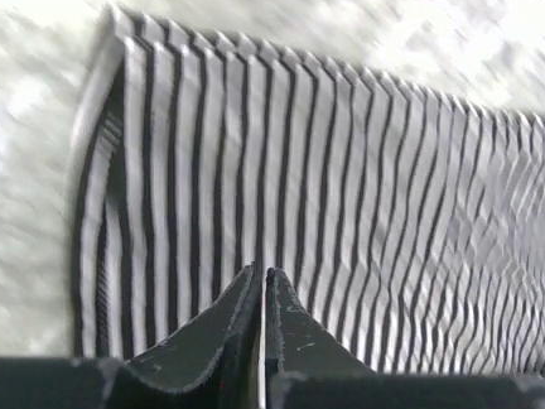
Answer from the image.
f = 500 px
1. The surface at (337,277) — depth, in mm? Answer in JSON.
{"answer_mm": 245}
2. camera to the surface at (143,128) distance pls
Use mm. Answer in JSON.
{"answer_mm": 187}
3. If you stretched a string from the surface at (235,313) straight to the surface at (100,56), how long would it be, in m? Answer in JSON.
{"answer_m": 0.114}
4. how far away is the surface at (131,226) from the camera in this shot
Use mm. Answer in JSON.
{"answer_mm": 196}
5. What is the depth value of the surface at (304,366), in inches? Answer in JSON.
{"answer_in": 3.0}
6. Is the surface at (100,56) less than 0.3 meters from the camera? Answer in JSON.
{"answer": true}
